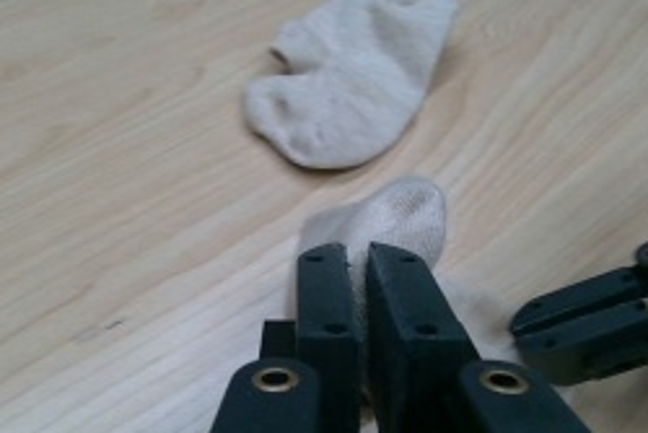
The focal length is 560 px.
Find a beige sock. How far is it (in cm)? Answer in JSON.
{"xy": [333, 110], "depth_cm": 26.7}
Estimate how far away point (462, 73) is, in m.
0.319
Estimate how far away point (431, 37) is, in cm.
30.1
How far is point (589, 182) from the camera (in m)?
0.265
